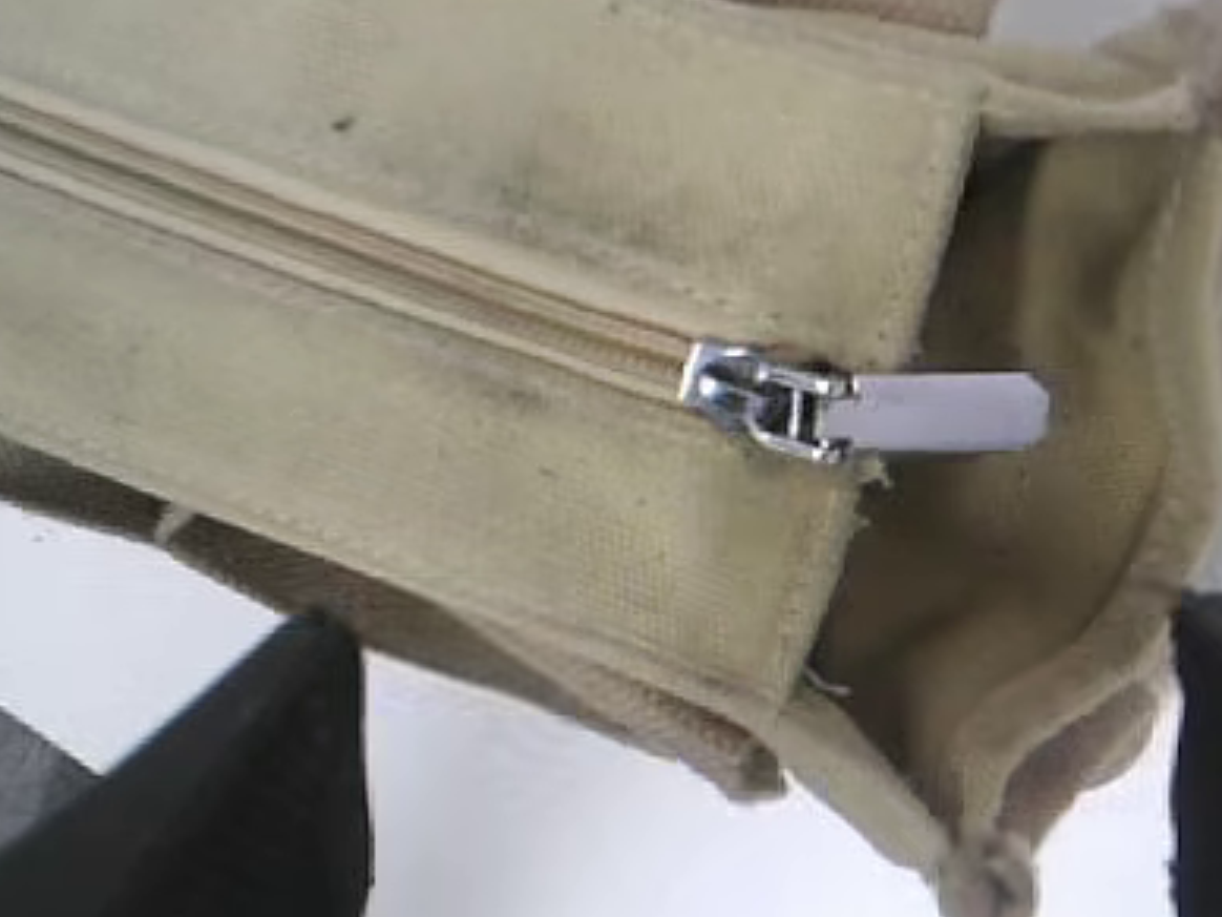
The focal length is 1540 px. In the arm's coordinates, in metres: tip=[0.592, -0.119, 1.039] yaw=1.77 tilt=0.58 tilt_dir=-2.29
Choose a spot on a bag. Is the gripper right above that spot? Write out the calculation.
Bag: pixel (577, 322)
Spot straight below the gripper: (1015, 609)
Gap right in the image ≈ -0.046 m
Gap up in the image ≈ 0.038 m
Image right, in the arm's axes = (cos(yaw), sin(yaw)) = (cos(1.77), sin(1.77)) = (-0.198, 0.980)
Image up, in the arm's axes = (-sin(yaw), cos(yaw)) = (-0.980, -0.198)
Move = gap right × image right + gap up × image up = -0.046 × (-0.198, 0.980) + 0.038 × (-0.980, -0.198) = (-0.028, -0.053) m
New position = tip + move = (0.592, -0.119) + (-0.028, -0.053) = (0.564, -0.172) m
Distance to move = √((-0.028)² + (-0.053)²) = 0.060 m
Lined up (within 0.02 m)? 0.060 ≥ 0.02, so no
